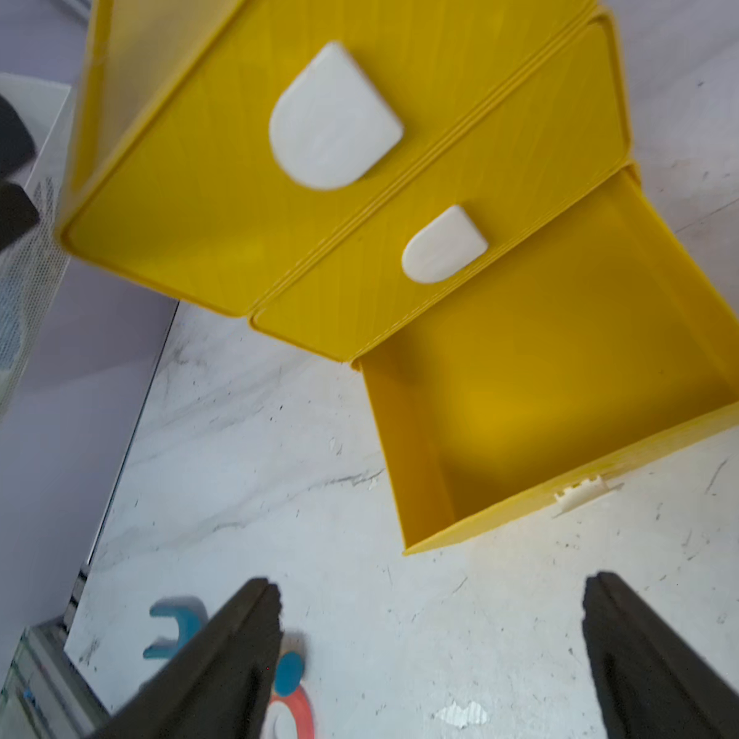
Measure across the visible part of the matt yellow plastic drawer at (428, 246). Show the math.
Real size: about 18.4 cm
Edges: (308, 350), (621, 79)
Size in the image = sqrt((621 - 308)^2 + (350 - 79)^2) = 414 px
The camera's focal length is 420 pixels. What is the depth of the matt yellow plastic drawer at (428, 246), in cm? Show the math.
Distance from the camera = focal length * real size / size in the image = 420 * 18.4 / 414 = 18.7 cm
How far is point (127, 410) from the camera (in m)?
0.61
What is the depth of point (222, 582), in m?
0.38
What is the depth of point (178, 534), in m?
0.43
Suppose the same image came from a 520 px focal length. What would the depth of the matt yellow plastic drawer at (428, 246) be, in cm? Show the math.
Distance from the camera = focal length * real size / size in the image = 520 * 18.4 / 414 = 23.1 cm
